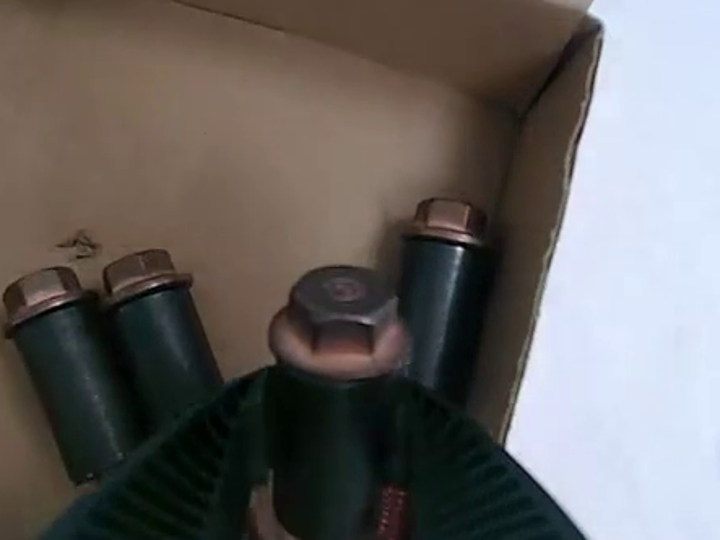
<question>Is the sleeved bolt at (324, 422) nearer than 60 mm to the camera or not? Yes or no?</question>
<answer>no</answer>
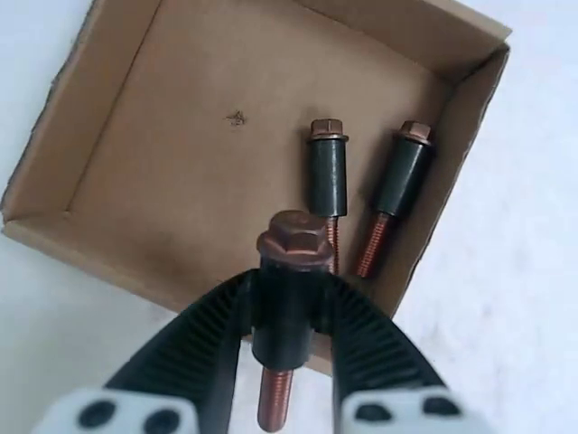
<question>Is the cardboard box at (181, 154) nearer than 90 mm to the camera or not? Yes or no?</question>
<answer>no</answer>
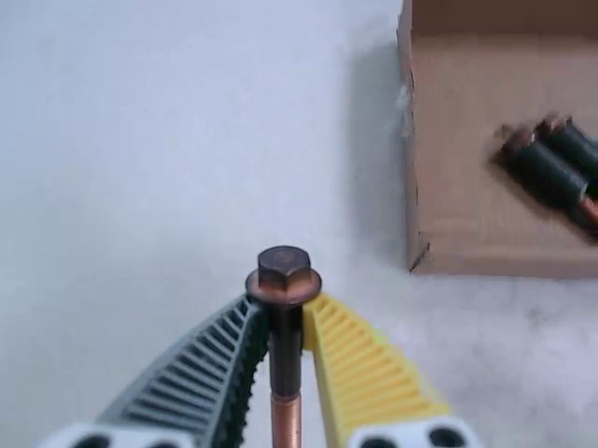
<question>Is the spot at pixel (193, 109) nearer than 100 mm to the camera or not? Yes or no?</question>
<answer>no</answer>
